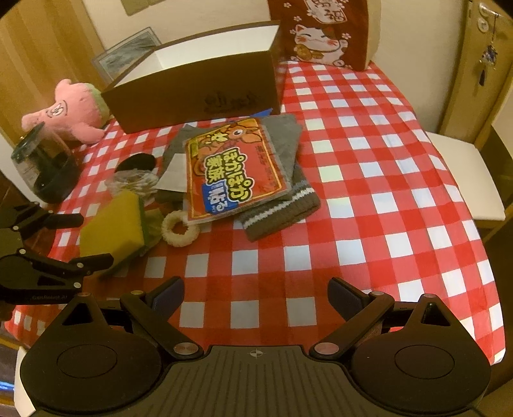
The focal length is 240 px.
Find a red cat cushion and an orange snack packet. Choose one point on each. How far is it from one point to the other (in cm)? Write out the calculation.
Red cat cushion: pixel (328, 32), depth ≈ 37.3 cm
Orange snack packet: pixel (234, 165), depth ≈ 25.8 cm
Offset across the image ≈ 38.4 cm
Depth offset = 37.3 - 25.8 = 11.5 cm
Distance = √(offset across the image² + depth offset²) = √(38.4² + 11.5²) = 40.1 cm
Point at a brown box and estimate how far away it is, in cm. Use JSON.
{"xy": [228, 71], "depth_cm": 30.9}
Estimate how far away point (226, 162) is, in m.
0.26
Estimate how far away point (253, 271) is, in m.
0.24
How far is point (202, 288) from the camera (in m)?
0.24
